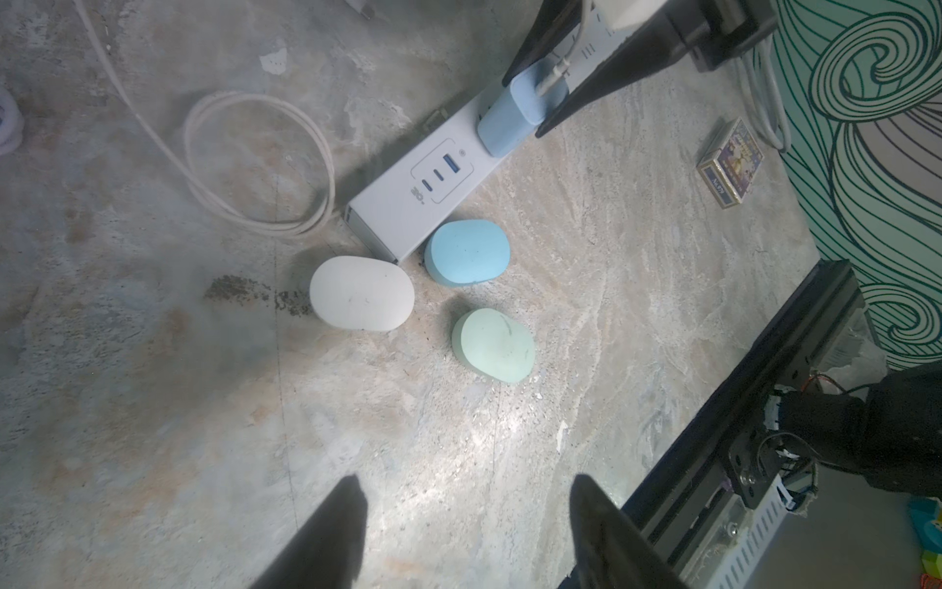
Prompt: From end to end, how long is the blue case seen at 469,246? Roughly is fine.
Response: 6 centimeters

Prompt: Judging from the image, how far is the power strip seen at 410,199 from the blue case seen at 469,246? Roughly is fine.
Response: 5 centimeters

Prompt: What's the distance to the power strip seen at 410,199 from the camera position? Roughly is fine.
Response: 20 centimeters

